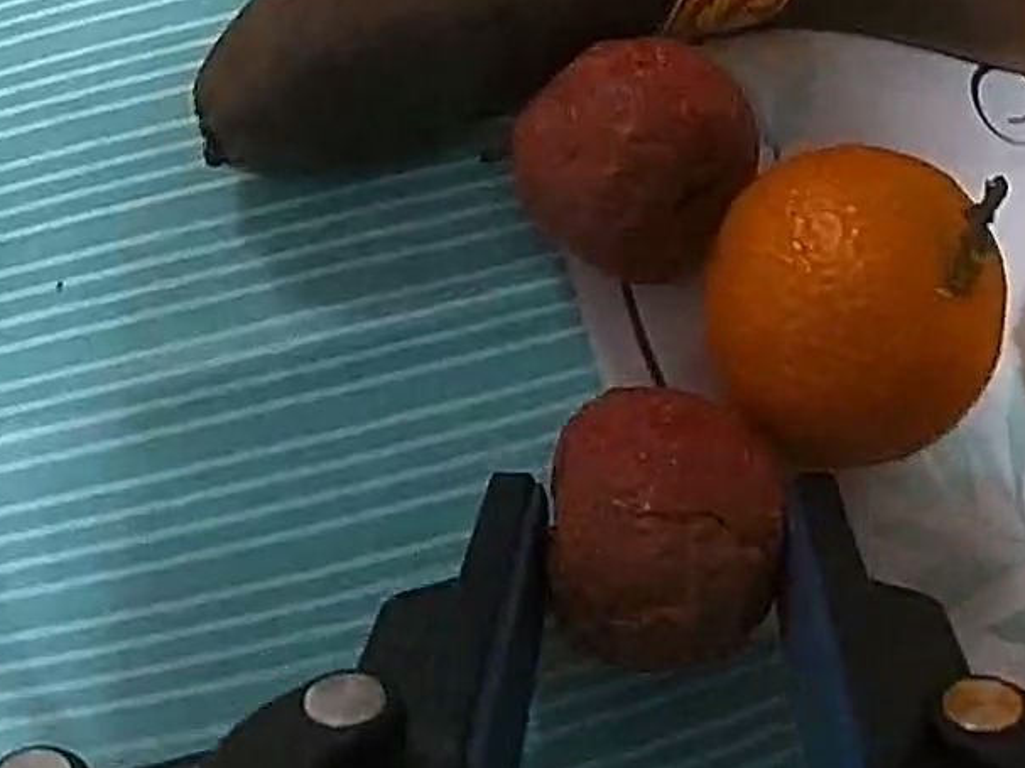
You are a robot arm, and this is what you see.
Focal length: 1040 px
If you listed the objects in the order a Hebrew reader scans a line, which comes first, the wrinkled brown-red fruit at column 664, row 530 or the large orange at column 855, row 306?
The large orange
Compared with the large orange at column 855, row 306, does the wrinkled brown-red fruit at column 664, row 530 have more room between it and the photo's bottom edge?
No
To crop away whatever lies beyond the large orange at column 855, row 306, on the side opposite the wrinkled brown-red fruit at column 664, row 530, which edge of the image would you trim, left or right?
Right
